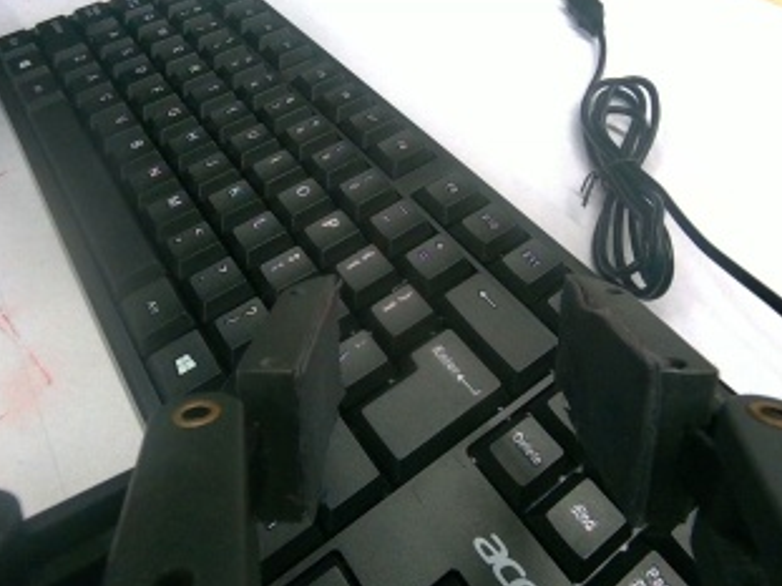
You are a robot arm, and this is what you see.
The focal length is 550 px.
- distance camera the keyboard
Use meters.
= 0.191
- Length of the key at [486, 310]? Use meters.
= 0.034
- Depth to the key at [486, 310], please. Use meters.
= 0.153
